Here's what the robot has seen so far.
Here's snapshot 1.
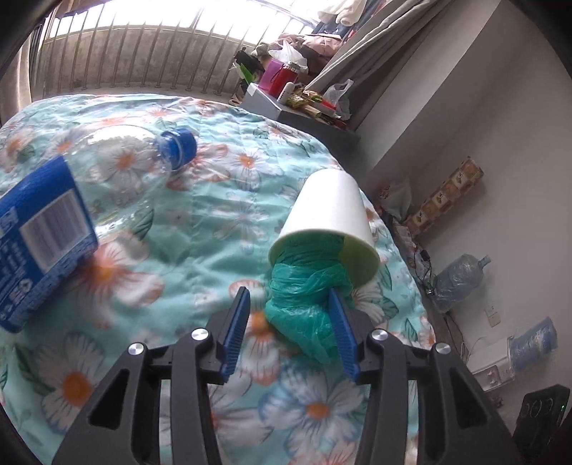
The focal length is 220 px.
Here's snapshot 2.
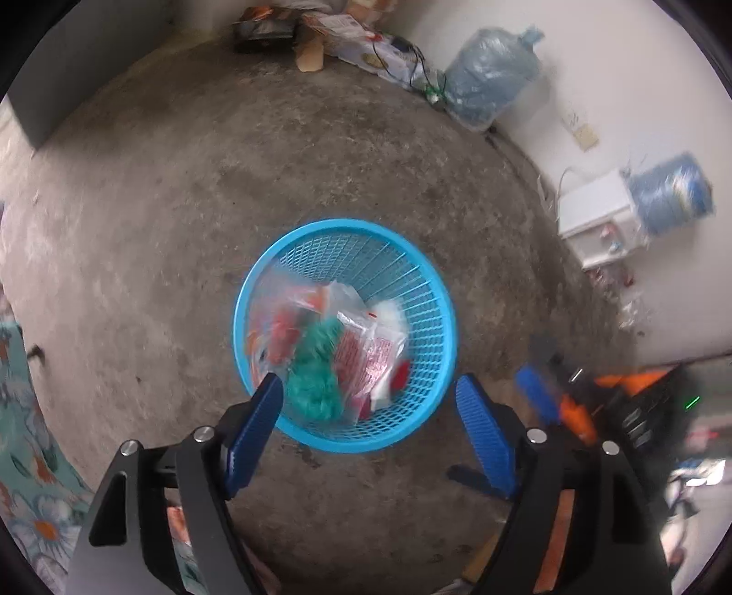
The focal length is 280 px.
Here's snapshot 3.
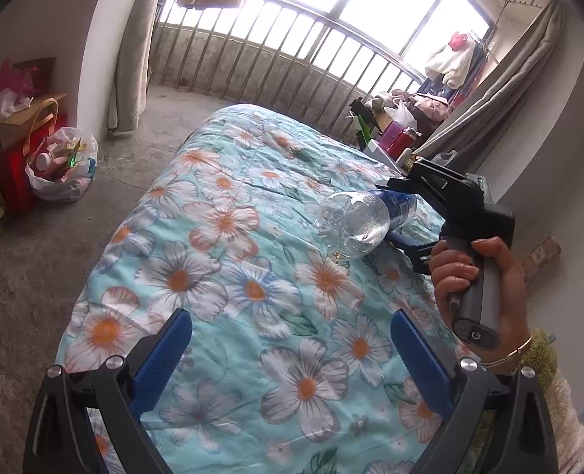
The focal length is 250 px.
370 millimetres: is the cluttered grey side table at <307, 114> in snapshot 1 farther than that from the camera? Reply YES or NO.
YES
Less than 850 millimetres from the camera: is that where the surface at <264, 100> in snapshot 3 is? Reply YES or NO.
NO
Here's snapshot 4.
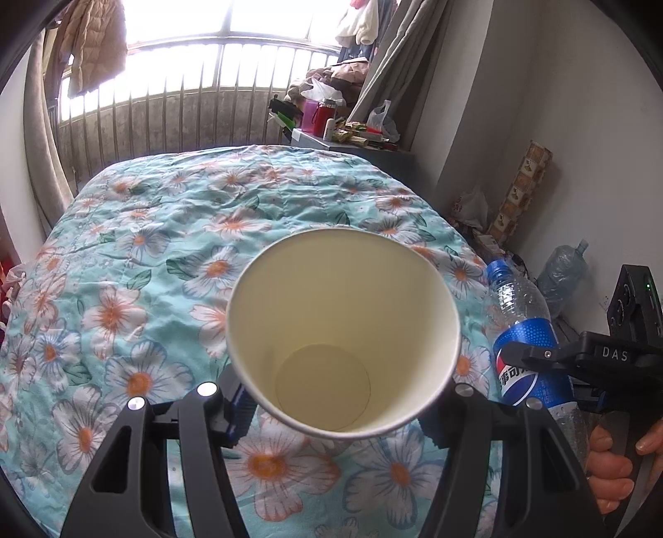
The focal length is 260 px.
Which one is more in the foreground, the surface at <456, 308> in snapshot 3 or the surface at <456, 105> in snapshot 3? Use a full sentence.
Of the surface at <456, 308> in snapshot 3 and the surface at <456, 105> in snapshot 3, the one in front from the camera's view is the surface at <456, 308> in snapshot 3.
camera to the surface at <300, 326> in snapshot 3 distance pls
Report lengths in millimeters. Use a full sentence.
Measured from the camera, the surface at <300, 326> in snapshot 3 is 179 millimetres away.
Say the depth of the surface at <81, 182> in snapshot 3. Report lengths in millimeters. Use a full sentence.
From the lens, the surface at <81, 182> in snapshot 3 is about 648 millimetres away.
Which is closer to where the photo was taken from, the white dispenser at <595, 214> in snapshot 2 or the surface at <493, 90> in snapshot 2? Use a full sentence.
The nearer to the camera, of the white dispenser at <595, 214> in snapshot 2 and the surface at <493, 90> in snapshot 2, is the surface at <493, 90> in snapshot 2.
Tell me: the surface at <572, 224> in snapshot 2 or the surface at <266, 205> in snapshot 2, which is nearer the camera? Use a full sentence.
Of the surface at <572, 224> in snapshot 2 and the surface at <266, 205> in snapshot 2, the camera is closer to the surface at <266, 205> in snapshot 2.
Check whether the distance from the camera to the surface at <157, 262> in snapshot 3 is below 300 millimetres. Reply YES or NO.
YES
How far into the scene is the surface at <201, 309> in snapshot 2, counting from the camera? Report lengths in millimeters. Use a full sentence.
The surface at <201, 309> in snapshot 2 lies at roughly 429 millimetres from the camera.
